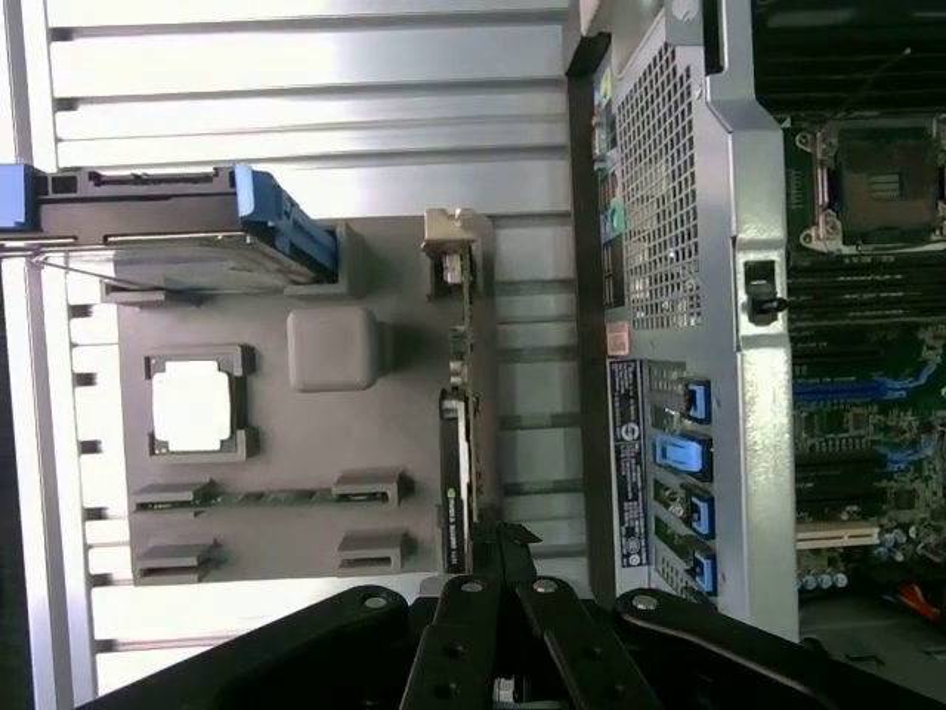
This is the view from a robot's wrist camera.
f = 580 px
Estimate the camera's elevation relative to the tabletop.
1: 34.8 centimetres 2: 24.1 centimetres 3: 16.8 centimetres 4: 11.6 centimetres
1
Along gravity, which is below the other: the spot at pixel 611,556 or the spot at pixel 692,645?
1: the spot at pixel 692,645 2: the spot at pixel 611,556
2
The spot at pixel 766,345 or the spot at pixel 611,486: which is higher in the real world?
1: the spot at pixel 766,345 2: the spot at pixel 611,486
1
